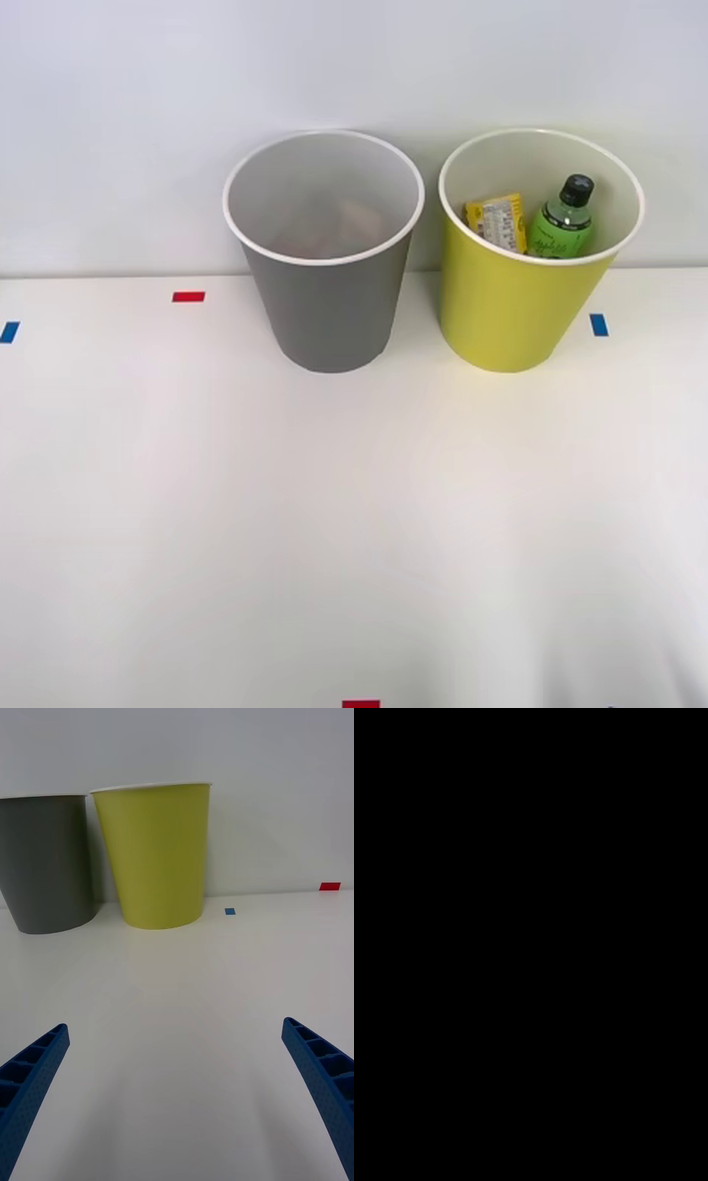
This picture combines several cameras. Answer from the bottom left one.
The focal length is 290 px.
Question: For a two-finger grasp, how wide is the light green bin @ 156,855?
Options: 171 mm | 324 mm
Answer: 171 mm

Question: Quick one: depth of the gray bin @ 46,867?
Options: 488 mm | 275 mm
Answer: 488 mm

